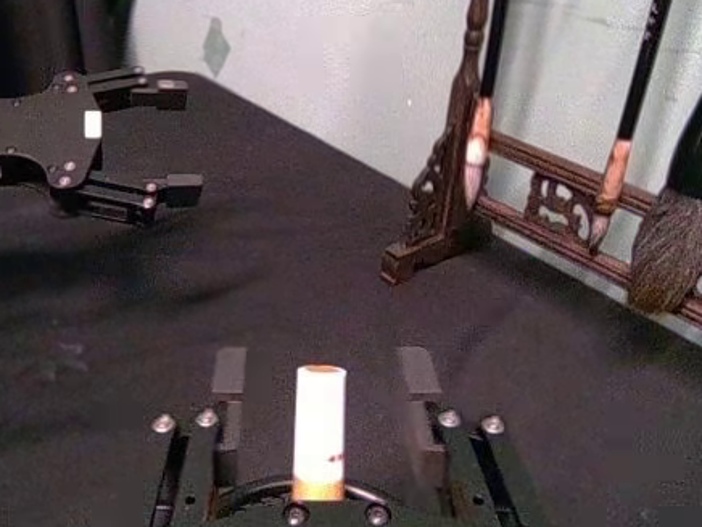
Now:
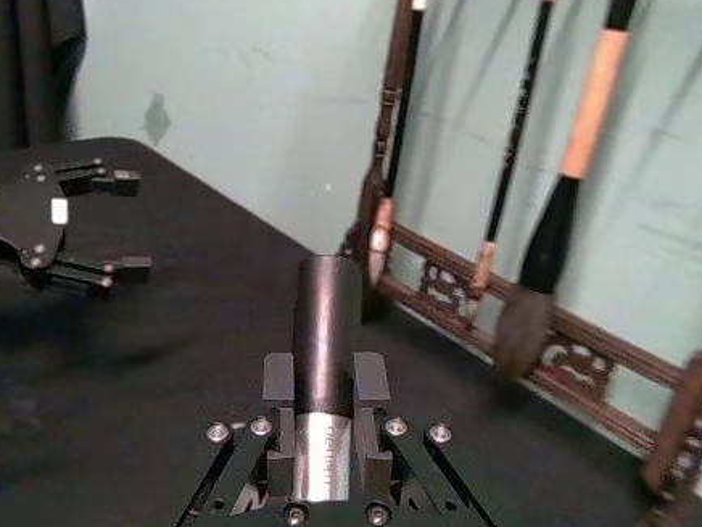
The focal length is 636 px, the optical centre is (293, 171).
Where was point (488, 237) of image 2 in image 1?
[623, 134]
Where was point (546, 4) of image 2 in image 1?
out of view
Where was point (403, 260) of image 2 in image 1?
[505, 175]
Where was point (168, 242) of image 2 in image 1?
[230, 173]
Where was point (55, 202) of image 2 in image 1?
[88, 115]
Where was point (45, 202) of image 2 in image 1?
[77, 115]
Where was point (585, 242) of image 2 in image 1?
out of view
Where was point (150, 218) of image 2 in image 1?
[210, 149]
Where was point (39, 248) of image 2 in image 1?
[69, 166]
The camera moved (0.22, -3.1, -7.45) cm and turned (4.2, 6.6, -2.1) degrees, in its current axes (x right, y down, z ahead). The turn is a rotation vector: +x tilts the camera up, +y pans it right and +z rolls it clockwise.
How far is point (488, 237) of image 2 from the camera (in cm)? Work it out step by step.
In image 1: (623, 134)
Lens distortion: small
With the camera's turn undone = (623, 134) rotated by (-4.2, -6.6, 2.1) degrees = (535, 192)
Parallax in x = 535 - 488 = 47 px
Pixels from centre = 535 - 293 = 242 px
Depth = (focal length · move right - pixels from centre · move ahead) / parallax = (636 · 0.22 - 242 · (-7.45)) / 47 = (139.92 - (-1802.9)) / 47 = 1942.82 / 47 = 41.3 cm
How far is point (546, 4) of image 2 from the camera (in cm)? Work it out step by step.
In image 1: out of view, so can't triangulate
Depth ≈ 35.1 cm
